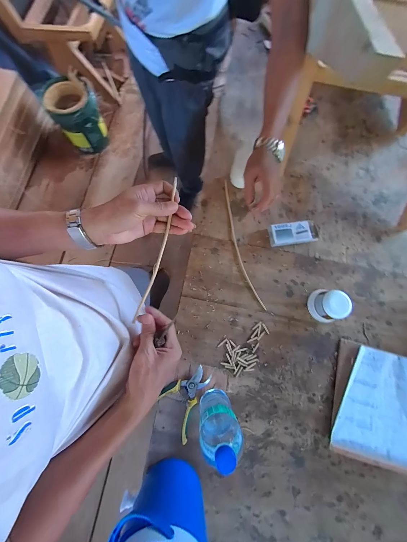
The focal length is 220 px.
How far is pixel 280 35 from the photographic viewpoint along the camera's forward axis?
0.47 m

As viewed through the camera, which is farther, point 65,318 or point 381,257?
point 381,257

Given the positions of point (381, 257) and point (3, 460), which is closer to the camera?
point (3, 460)

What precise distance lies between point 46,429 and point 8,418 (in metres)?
0.05

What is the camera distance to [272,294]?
25.85 inches

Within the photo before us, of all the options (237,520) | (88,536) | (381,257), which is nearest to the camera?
(237,520)

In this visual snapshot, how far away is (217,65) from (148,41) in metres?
0.20

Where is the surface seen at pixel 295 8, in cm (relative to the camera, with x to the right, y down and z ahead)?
(18.6, -53.3, 43.9)

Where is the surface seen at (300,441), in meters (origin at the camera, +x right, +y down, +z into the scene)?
(0.256, 0.449, 0.570)

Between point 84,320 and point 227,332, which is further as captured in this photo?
point 227,332

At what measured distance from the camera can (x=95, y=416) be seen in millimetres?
323

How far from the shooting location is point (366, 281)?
670mm

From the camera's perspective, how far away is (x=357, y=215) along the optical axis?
28.94 inches

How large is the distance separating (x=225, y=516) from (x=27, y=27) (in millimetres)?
2525

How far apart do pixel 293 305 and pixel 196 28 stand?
786 mm

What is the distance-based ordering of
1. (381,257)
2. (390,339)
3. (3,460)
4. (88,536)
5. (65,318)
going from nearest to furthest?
(3,460), (65,318), (390,339), (381,257), (88,536)

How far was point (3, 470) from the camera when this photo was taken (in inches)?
6.67

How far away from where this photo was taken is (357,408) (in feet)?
1.89

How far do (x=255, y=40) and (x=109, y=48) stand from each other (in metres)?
1.85

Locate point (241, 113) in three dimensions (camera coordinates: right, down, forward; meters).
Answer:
(0.145, -0.604, 0.834)

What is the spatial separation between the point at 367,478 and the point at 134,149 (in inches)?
81.82

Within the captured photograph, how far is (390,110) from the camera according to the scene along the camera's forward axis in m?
0.87

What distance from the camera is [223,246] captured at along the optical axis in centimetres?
67.5
